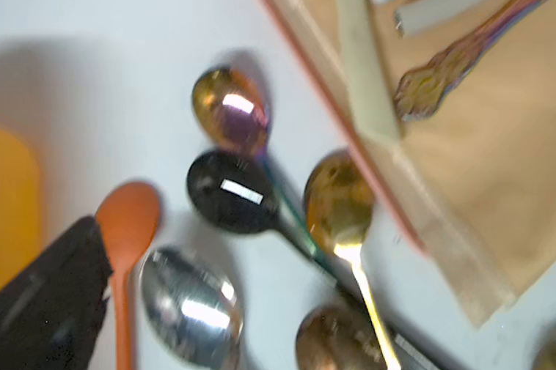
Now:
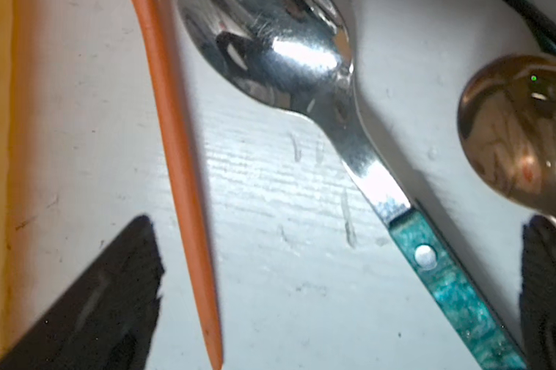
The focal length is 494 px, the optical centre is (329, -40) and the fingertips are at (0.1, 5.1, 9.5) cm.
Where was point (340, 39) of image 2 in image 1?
[233, 308]
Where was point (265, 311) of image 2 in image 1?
out of view
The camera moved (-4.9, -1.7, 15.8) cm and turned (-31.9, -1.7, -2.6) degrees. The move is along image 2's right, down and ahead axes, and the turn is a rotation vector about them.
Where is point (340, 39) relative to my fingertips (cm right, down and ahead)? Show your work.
In image 1: (233, 308)
Lens distortion: small
With the camera's turn undone = (233, 308) rotated by (31.9, 1.7, 2.6) degrees = (257, -16)
Shift in x = 257 - 340 = -83 px
Pixels from centre = 257 - 329 = -72 px
Depth = (focal length * move right - pixels from centre * move ahead) / shift = (494 * (-4.9) - (-72) * 15.8) / (-83) = (-2420.6 - (-1137.6)) / (-83) = -1283 / (-83) = 15.5 cm
Right of the camera: about 0.3 cm
Down from the camera: about 2.3 cm
Offset = (right, down, depth) - fingertips = (0.3, 2.3, 15.5) - (0.1, 5.1, 9.5) = (0.2, -2.8, 6.0) cm
Between the fingers? no
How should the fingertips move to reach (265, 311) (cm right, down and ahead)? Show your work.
In image 1: out of view, so can't triangulate
Estimated depth: about 16.8 cm
Right of the camera: about -2.2 cm
Down from the camera: about 11.2 cm
Offset = (right, down, depth) - fingertips = (-2.2, 11.2, 16.8) - (0.1, 5.1, 9.5) = (-2.3, 6.1, 7.3) cm
Between the fingers? no
